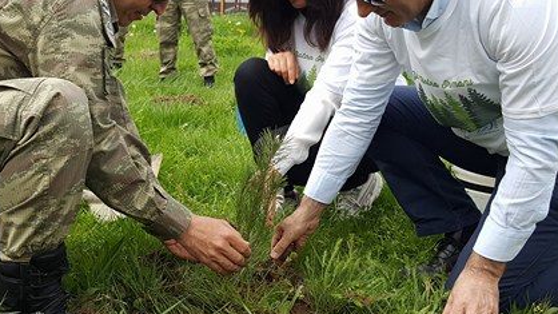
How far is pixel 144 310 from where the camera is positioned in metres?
2.09

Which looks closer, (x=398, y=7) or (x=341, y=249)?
(x=398, y=7)

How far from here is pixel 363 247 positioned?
2.72 m

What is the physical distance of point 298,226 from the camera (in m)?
2.36

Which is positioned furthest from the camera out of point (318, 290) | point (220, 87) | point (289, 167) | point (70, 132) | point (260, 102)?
point (220, 87)

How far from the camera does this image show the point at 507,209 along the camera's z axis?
1951 mm

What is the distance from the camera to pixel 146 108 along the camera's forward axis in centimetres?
489

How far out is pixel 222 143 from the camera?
418 cm

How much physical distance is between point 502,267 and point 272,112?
153 cm

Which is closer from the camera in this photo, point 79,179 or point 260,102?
point 79,179

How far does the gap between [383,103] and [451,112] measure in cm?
26

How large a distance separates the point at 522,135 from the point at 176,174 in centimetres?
195

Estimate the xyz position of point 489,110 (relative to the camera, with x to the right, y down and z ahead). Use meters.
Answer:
(0.61, -0.14, 2.20)

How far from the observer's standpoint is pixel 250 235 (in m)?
2.19

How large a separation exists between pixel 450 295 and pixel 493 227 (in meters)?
0.21

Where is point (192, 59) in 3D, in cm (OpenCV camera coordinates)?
(-103, -116, 881)

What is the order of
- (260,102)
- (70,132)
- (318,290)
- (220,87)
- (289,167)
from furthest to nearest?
(220,87)
(260,102)
(289,167)
(318,290)
(70,132)

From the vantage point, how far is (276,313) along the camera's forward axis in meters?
2.10

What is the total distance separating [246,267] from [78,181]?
2.09ft

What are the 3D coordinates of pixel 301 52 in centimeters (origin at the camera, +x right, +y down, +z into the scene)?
(9, -45, 323)

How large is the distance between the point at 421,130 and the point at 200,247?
1.01 meters

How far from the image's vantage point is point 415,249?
2.77m
